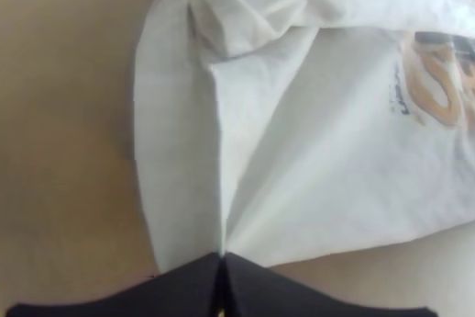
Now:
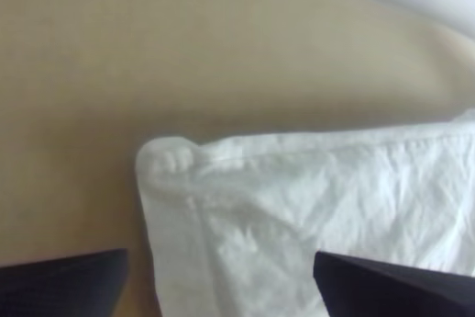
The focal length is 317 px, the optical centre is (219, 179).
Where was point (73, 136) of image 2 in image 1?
out of view
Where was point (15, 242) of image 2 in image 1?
[27, 0]
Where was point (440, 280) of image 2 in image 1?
on the gripper
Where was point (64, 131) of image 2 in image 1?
out of view
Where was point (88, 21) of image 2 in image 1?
out of view
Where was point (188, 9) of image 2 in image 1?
out of view
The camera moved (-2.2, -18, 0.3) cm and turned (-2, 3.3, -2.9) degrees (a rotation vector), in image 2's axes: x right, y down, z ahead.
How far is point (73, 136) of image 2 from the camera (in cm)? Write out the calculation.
Same point in image 1: out of view, so can't triangulate
Estimated depth: about 17.6 cm
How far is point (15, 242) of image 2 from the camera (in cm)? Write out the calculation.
Same point in image 1: (27, 0)
Lens distortion: too large to triangulate
Estimated depth: about 15.7 cm
